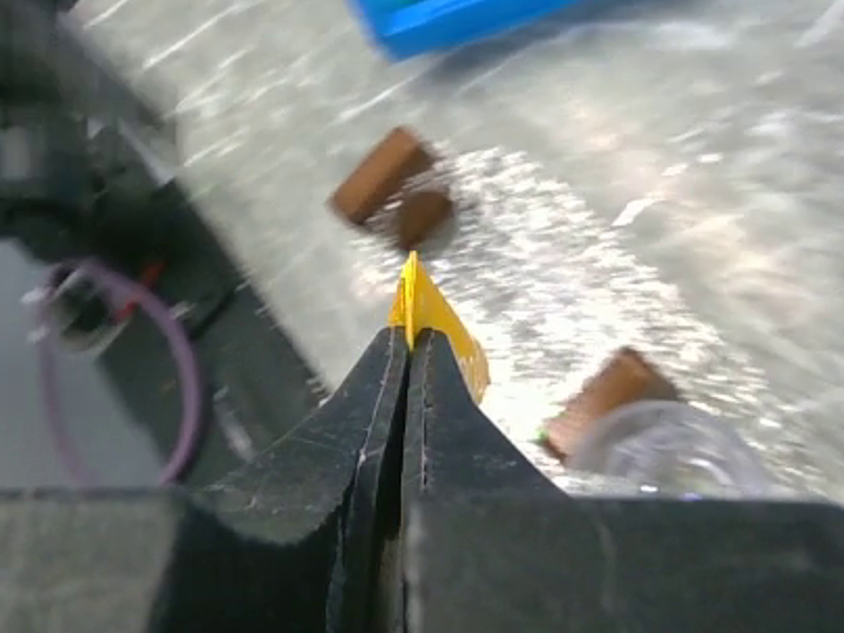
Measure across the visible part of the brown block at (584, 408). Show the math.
Actual span ≈ 5.6 cm
Opposite edges: (543, 430), (657, 370)
Span in pixels = √((657 - 543)² + (430 - 370)²) = 129 px
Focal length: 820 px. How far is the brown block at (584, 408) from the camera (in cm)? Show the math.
Depth = focal length · actual span / span in pixels = 820 · 5.6 / 129 = 35.6 cm
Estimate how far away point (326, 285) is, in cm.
53.1
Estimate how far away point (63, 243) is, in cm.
51.1
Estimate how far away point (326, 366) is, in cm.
51.5
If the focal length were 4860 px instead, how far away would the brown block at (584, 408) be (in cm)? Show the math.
Depth = focal length · actual span / span in pixels = 4860 · 5.6 / 129 = 211.0 cm
